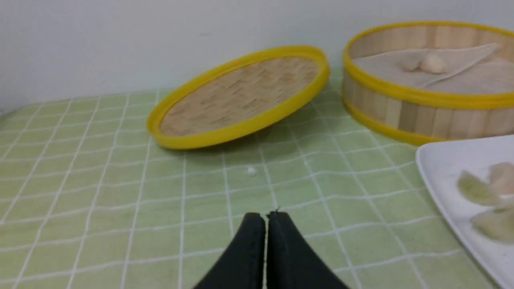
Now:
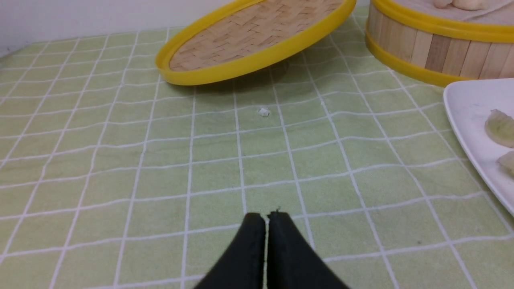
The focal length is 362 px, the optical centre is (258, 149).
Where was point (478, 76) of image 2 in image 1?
[447, 137]
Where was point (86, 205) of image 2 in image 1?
[81, 268]
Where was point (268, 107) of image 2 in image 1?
[255, 167]
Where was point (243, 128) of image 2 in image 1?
[232, 187]
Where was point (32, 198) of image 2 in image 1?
[26, 264]
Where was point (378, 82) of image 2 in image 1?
[356, 142]
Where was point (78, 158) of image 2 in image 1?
[72, 221]
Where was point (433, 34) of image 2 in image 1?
[402, 101]
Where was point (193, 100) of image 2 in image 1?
[184, 161]
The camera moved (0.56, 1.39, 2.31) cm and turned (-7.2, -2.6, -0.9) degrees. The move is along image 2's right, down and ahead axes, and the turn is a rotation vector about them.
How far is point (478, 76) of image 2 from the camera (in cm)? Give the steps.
In image 1: (447, 137)
Lens distortion: small
With the camera's turn undone = (447, 137) rotated by (7.2, 2.6, 0.9) degrees = (471, 93)
Parallax in y = 93 - 76 = 17 px
Pixels from centre = 93 - 149 = -56 px
Depth = (focal length · move down - pixels from centre · move ahead) / parallax = (362 · 1.39 - (-56) · 2.31) / 17 = (503.18 - (-129.36)) / 17 = 632.54 / 17 = 37.2 cm
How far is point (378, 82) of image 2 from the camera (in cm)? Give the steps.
In image 1: (356, 142)
Lens distortion: small
With the camera's turn undone = (356, 142) rotated by (7.2, 2.6, 0.9) degrees = (375, 97)
Parallax in y = 97 - 82 = 15 px
Pixels from centre = 97 - 149 = -52 px
Depth = (focal length · move down - pixels from centre · move ahead) / parallax = (362 · 1.39 - (-52) · 2.31) / 15 = (503.18 - (-120.12)) / 15 = 623.3 / 15 = 41.6 cm
